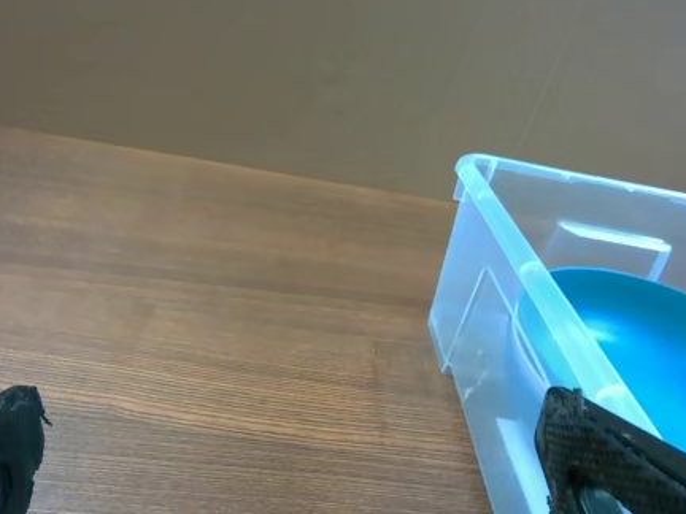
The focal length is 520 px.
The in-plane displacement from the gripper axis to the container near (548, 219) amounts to 19.5 cm right and 9.3 cm down.
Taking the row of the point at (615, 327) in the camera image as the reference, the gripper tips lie below it.
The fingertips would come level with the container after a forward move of 28.5 cm.
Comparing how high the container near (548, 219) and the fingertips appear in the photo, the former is higher.
